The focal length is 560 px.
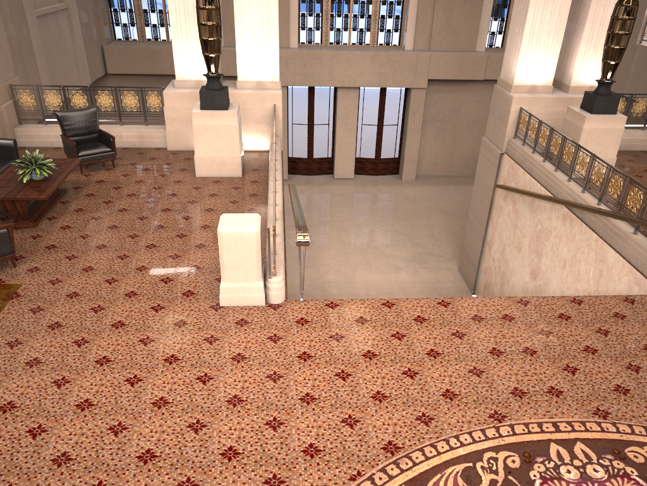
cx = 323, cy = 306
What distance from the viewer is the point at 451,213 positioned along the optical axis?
1522cm

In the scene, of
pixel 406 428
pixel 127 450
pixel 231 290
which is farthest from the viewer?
pixel 231 290

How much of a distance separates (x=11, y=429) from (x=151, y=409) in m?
0.97

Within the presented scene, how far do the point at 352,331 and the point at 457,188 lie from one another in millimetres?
12901

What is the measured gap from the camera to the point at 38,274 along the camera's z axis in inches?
232

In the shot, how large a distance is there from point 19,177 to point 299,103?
10.7m

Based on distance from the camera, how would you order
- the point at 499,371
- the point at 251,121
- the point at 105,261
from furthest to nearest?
the point at 251,121 → the point at 105,261 → the point at 499,371

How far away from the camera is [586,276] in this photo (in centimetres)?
739

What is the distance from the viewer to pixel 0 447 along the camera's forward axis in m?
3.87

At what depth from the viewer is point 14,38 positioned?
389 inches

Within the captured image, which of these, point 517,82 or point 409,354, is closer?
point 409,354

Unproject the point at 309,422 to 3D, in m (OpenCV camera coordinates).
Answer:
(-0.10, 0.86, 4.15)

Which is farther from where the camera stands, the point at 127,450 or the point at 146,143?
the point at 146,143

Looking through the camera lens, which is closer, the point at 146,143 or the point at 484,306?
the point at 484,306

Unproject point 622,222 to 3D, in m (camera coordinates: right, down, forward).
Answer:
(3.68, -1.04, 6.85)

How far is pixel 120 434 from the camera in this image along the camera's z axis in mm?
4000

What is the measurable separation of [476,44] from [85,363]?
14.8 metres

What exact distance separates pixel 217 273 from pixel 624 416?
13.3 feet

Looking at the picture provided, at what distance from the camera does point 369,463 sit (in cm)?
384

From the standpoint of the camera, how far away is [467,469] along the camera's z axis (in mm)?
3824

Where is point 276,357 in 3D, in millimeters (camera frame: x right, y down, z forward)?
(-406, 438, 4799)

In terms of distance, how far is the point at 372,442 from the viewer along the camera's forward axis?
401 cm

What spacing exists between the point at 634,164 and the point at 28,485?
10.1m
